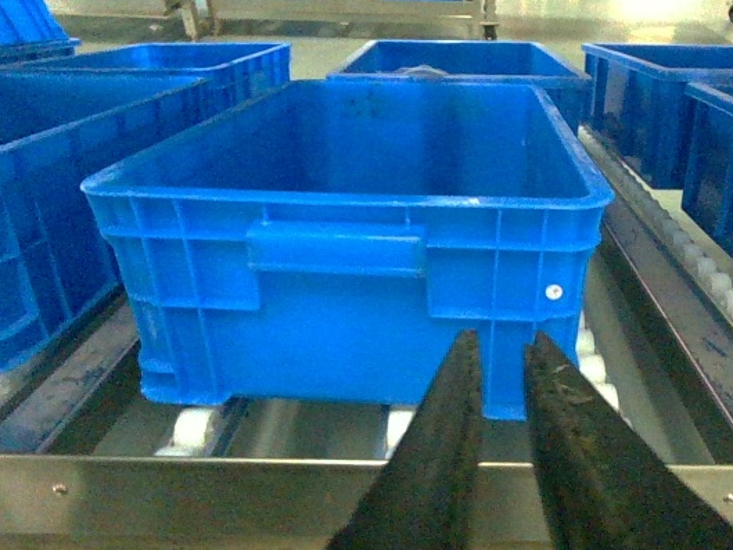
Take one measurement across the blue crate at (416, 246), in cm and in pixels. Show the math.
True size: about 29.8 cm
Opposite edges: (102, 234), (592, 254)
Size in the image = sqrt((592 - 102)^2 + (254 - 234)^2) = 490 px
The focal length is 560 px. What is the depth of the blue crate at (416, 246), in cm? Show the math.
Depth = focal length * true size / size in the image = 560 * 29.8 / 490 = 34.1 cm
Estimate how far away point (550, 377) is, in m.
0.086
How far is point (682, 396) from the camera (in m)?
0.432
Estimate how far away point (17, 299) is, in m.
0.427
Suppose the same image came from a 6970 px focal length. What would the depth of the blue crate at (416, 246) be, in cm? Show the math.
Depth = focal length * true size / size in the image = 6970 * 29.8 / 490 = 423.9 cm
